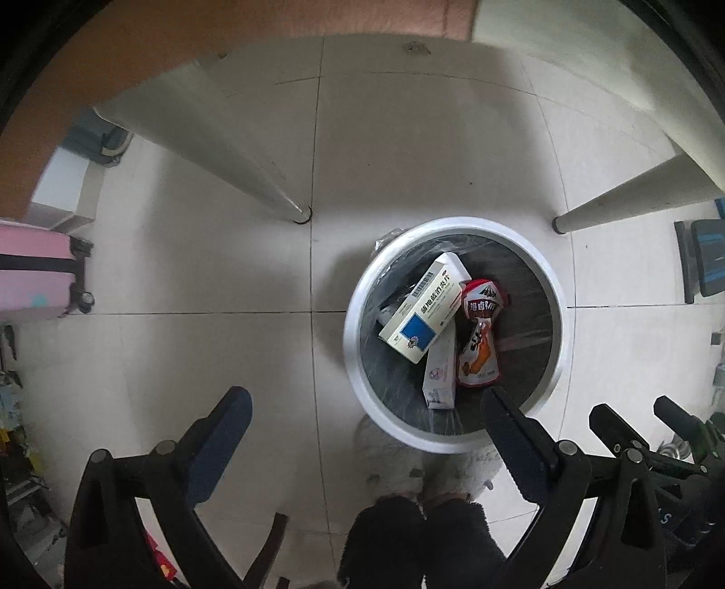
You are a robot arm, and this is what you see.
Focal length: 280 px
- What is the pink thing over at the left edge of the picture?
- A pink suitcase with wheels
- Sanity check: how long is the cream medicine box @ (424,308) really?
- Somewhere around 137 millimeters.
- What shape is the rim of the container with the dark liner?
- The rim is round, like a circle.
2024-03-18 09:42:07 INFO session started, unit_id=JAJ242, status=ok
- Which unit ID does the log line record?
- The log line records the unit ID JAJ242.
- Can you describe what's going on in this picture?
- A wide-angle view looks down on a pale tiled floor, where a round white bin with a dark liner holds some small boxes and a red packet. Someone's shoes and dark-clothed legs are at the bottom, with black gripper parts on both sides of them. A pink suitcase stands at the left, and pale legs of some furniture come down from the top.
